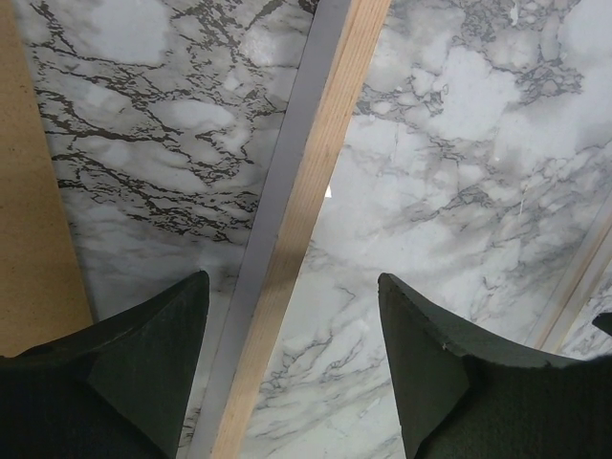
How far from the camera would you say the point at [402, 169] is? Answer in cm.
18.2cm
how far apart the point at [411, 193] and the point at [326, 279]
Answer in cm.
6.2cm
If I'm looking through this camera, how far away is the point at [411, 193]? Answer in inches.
7.6in
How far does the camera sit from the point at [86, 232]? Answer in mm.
123mm
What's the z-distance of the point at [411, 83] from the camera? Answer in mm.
164mm
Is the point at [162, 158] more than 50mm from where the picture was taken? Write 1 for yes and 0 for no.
1
